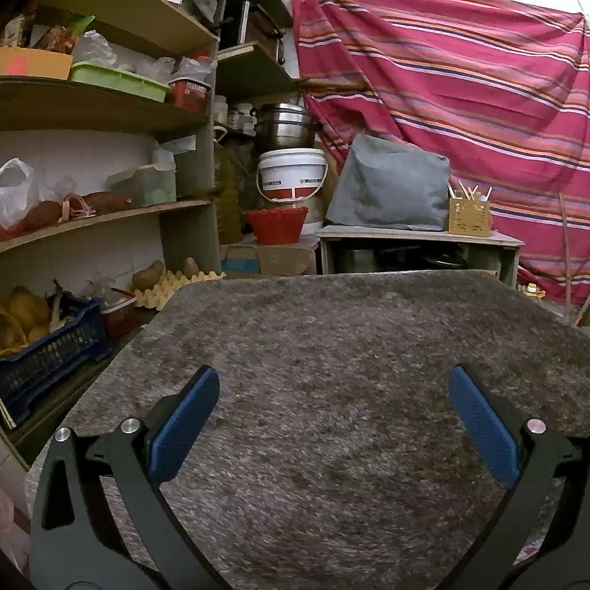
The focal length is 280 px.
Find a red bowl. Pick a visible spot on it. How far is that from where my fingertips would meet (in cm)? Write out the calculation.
Where the fingertips would meet: at (331, 362), depth ≈ 13.1 cm
Red bowl: at (275, 226), depth ≈ 95.3 cm
Ahead = object depth - fingertip depth = 95.3 - 13.1 = 82.2 cm
Right of the fingertips ≈ -19.8 cm
Down from the fingertips ≈ -25.6 cm
Total distance = sqrt(ahead^2 + right^2 + down^2) = sqrt(82.2^2 + (-19.8)^2 + (-25.6)^2) = 88.3 cm
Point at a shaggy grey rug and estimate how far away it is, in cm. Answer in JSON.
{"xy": [333, 468], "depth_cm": 18.3}
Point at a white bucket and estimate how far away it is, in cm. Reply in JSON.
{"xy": [292, 174], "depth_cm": 108.3}
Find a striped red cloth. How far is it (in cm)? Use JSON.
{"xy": [497, 86], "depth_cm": 93.0}
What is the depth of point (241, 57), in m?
0.720
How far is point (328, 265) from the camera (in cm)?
103.9
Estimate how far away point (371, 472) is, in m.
0.177
